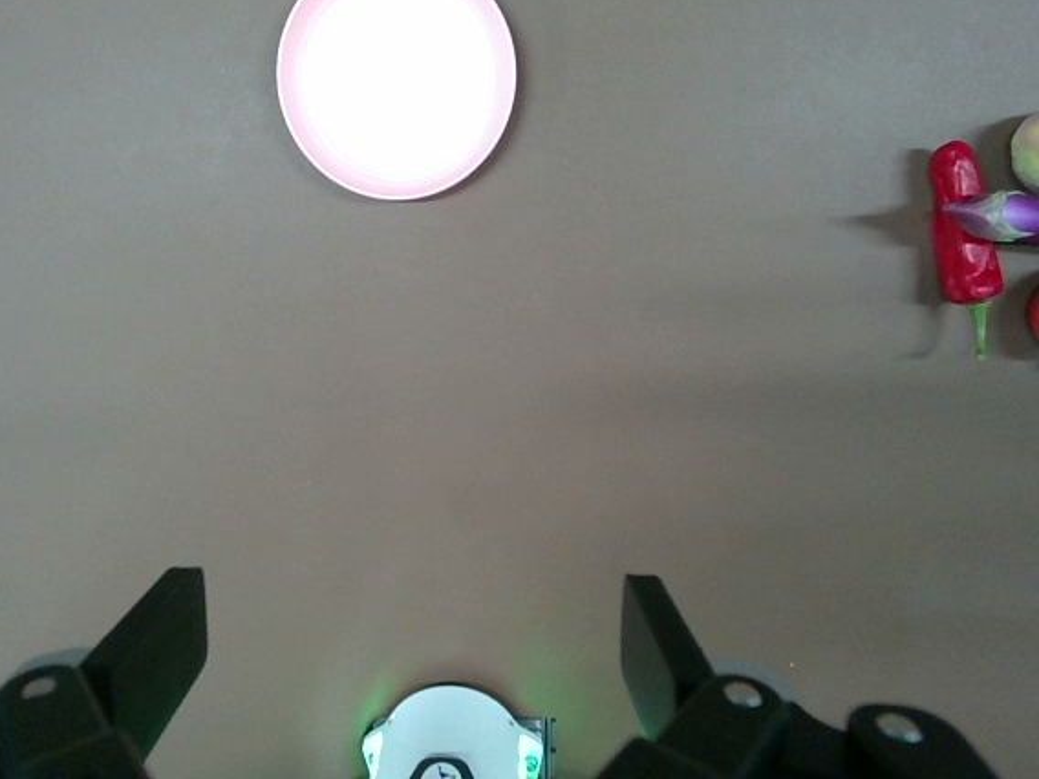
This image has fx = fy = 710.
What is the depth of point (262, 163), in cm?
62.6
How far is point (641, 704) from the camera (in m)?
0.131
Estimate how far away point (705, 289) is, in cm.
62.7
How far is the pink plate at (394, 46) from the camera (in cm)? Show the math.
Physical size: about 19.7 cm
Opposite edges: (277, 73), (514, 73)
Size in pixels = 514 - 277 = 237 px
Distance from the camera = focal length * physical size / size in pixels = 710 * 19.7 / 237 = 59.0 cm
